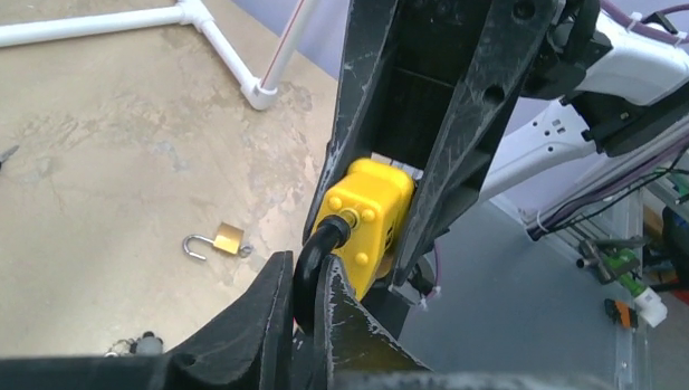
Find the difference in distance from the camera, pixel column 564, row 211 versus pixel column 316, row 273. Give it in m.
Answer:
0.726
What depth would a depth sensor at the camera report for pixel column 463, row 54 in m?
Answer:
0.204
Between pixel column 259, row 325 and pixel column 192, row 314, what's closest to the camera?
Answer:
pixel column 259, row 325
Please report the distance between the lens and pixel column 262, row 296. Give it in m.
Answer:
0.104
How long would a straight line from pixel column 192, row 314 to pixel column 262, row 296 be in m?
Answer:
0.485
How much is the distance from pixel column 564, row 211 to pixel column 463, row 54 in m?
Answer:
0.743
